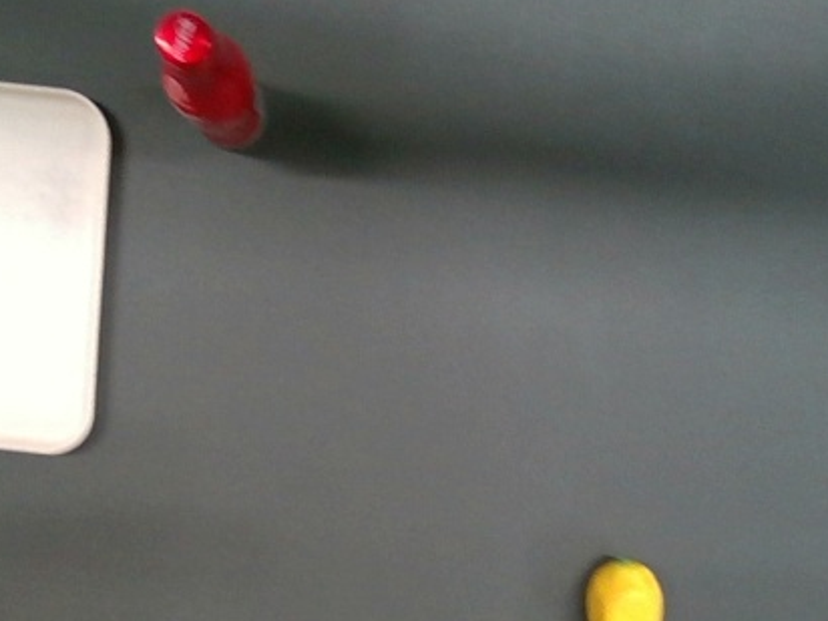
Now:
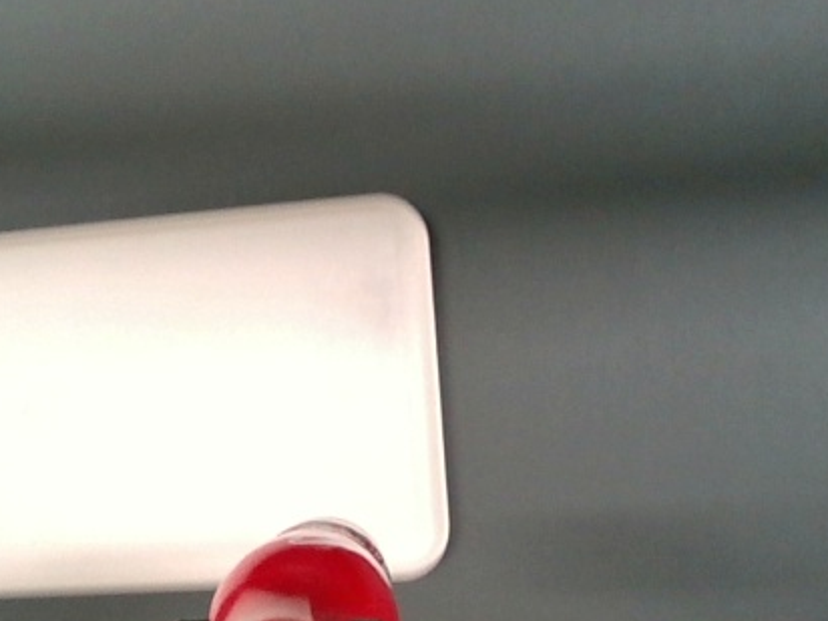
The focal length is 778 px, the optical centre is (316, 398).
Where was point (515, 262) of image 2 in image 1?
[191, 180]
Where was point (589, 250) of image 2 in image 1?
[260, 183]
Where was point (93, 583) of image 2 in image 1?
out of view
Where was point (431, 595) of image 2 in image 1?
[69, 477]
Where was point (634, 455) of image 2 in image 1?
[269, 379]
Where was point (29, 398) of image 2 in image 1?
out of view
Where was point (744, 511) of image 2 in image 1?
[357, 445]
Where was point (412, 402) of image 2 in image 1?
[76, 295]
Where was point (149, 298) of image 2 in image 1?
out of view
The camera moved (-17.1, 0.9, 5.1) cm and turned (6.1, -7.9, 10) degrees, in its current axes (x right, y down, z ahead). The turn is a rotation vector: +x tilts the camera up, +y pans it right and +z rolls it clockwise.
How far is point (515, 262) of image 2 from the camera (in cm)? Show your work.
Same point in image 1: (191, 180)
Lens distortion: small
Corrected for the turn = (191, 180) rotated by (-6.1, 7.9, -10) degrees = (273, 284)
Parallax in x = 273 - 515 = -242 px
Pixels from centre = 273 - 316 = -43 px
Depth = (focal length · move right - pixels from centre · move ahead) / parallax = (778 · (-17.1) - (-43) · 5.1) / (-242) = (-13303.8 - (-219.3)) / (-242) = -13084.5 / (-242) = 54.1 cm
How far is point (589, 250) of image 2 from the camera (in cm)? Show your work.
Same point in image 1: (260, 183)
Lens distortion: small
Corrected for the turn = (260, 183) rotated by (-6.1, 7.9, -10) degrees = (339, 274)
Parallax in x = 339 - 589 = -250 px
Pixels from centre = 339 - 316 = 23 px
Depth = (focal length · move right - pixels from centre · move ahead) / parallax = (778 · (-17.1) - 23 · 5.1) / (-250) = (-13303.8 - 117.3) / (-250) = -13421.1 / (-250) = 53.7 cm
